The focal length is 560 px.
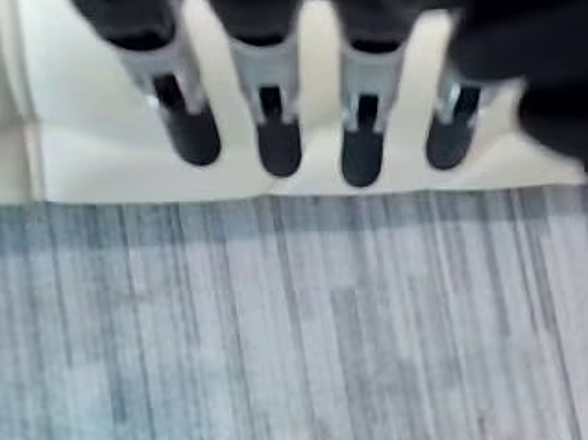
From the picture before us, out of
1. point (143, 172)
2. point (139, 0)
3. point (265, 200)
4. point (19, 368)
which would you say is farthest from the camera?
point (265, 200)

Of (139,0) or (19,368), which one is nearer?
(139,0)

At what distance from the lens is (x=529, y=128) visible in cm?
10.2

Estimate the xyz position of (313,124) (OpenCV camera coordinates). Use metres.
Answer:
(0.014, -0.064, 0.393)

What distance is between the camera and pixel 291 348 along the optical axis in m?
0.62

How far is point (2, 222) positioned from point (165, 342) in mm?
186

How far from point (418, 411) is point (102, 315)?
372 mm

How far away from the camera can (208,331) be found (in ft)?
1.95

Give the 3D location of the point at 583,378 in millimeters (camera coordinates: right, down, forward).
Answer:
(413, 225, 738)

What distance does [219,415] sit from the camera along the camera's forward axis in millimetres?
573

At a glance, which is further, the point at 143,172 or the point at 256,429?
the point at 256,429

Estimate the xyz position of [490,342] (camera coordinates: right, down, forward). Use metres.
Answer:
(0.261, 0.163, 0.704)

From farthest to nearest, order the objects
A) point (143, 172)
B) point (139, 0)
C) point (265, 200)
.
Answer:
point (265, 200) > point (143, 172) > point (139, 0)

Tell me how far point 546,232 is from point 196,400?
1.775 feet

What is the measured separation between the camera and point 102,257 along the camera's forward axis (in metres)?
0.58

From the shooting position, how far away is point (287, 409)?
0.60 metres

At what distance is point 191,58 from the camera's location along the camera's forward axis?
142 millimetres

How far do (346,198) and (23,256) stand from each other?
1.144 ft

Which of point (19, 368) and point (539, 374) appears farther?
point (539, 374)

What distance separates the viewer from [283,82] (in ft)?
0.51

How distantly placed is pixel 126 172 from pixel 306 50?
0.18m

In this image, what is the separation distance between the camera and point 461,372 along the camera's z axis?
0.68 meters

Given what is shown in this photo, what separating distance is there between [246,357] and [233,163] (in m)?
0.25
